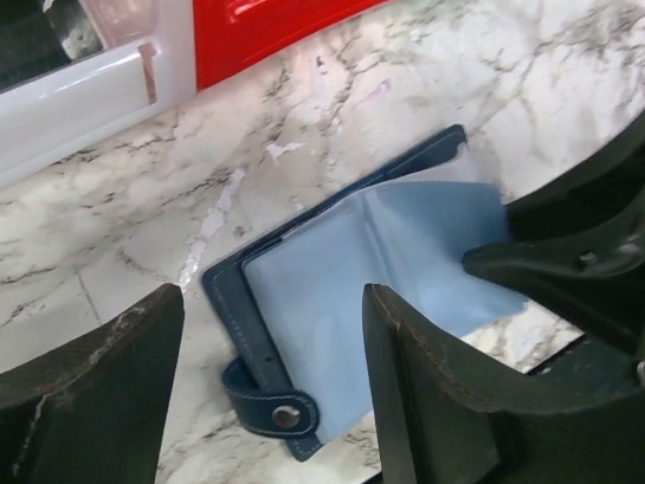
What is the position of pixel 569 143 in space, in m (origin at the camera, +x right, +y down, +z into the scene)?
(0.161, -0.064, 0.338)

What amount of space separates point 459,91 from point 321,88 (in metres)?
0.090

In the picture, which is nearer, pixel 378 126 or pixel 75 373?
pixel 75 373

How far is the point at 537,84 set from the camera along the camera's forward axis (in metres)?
0.315

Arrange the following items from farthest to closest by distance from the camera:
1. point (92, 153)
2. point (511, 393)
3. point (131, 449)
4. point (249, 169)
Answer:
point (249, 169)
point (92, 153)
point (131, 449)
point (511, 393)

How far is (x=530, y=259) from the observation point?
20.1cm

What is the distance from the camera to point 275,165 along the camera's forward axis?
0.726 feet

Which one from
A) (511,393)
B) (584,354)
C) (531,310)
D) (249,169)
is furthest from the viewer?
(584,354)

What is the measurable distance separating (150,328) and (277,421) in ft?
0.330

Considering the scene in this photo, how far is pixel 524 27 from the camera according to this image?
11.93 inches

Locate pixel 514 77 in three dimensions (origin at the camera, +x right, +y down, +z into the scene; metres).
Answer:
(0.112, -0.096, 0.302)

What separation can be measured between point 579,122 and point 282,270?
0.241 m

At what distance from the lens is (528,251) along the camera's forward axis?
202 millimetres

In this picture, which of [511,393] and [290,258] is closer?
[511,393]

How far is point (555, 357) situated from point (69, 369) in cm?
33.9

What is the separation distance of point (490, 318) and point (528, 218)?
5.7 centimetres

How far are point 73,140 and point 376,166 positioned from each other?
0.475 feet

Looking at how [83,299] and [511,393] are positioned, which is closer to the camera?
[511,393]

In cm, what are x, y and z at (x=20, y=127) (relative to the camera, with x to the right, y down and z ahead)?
(-8.1, -3.1, 13.2)

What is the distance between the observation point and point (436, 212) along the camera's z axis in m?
0.252

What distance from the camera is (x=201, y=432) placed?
0.215m

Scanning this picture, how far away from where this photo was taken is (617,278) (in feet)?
0.621

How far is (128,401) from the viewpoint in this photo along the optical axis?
0.326 ft
